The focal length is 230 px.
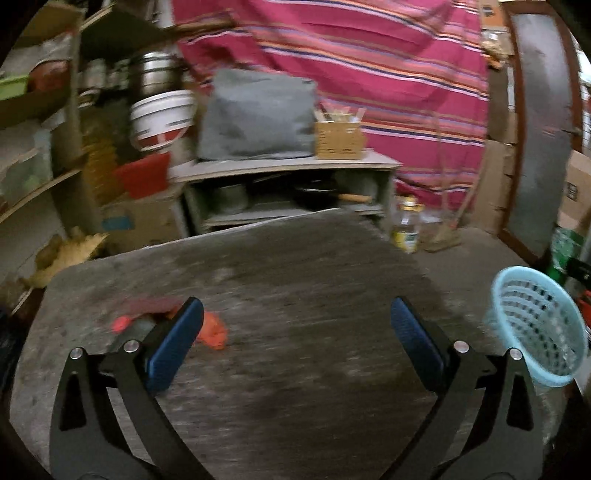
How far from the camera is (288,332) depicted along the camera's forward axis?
235 millimetres

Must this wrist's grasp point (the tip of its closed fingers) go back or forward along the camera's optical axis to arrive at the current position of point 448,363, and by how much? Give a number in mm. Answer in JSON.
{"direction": "back", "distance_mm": 73}

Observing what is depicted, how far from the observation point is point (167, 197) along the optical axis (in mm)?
617

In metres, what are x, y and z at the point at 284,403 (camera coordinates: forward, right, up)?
(0.162, -0.010, -0.150)

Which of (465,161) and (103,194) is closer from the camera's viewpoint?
(103,194)

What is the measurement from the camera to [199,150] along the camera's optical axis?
86.1cm

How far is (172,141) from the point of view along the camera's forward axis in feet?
2.546

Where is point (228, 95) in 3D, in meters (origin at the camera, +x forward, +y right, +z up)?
(0.679, -0.241, 0.501)

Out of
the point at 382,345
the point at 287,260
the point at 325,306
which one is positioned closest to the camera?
the point at 382,345

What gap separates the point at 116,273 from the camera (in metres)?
0.314

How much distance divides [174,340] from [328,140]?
2.465ft

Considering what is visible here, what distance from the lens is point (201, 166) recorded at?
0.811 m

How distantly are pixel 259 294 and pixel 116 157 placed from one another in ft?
3.055

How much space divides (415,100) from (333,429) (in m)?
1.356

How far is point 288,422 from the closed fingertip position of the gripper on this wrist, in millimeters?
125

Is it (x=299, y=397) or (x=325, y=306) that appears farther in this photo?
(x=325, y=306)

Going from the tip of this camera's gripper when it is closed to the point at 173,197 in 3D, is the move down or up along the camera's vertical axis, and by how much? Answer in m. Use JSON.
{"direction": "up", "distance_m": 0.152}

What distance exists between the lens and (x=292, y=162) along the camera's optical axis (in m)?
0.725

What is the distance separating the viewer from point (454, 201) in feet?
4.156

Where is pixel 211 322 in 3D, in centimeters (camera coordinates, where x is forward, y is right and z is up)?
(23.2, -9.5, -9.8)

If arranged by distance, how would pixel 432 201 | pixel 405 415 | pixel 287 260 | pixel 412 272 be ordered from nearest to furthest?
pixel 405 415, pixel 412 272, pixel 287 260, pixel 432 201

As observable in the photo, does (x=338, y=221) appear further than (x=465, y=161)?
No

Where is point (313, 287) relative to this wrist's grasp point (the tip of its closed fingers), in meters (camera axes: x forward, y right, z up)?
(0.165, 0.024, -0.034)

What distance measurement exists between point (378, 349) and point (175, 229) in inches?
24.93

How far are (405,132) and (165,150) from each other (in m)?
1.170

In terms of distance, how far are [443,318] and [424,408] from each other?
4.68 inches

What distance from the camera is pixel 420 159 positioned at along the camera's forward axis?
44.07 inches
